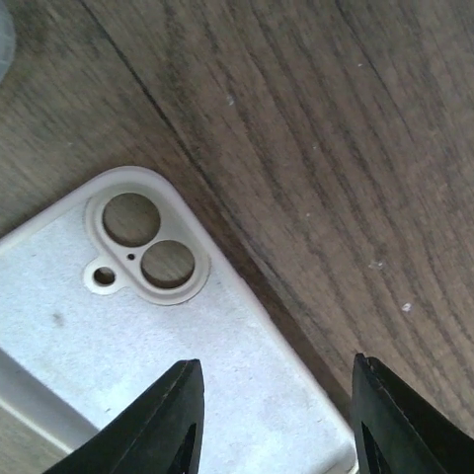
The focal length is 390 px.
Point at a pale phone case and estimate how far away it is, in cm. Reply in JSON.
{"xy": [64, 348], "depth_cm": 12.0}
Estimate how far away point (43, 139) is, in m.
0.102
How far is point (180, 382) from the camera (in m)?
0.077
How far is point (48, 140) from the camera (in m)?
0.102
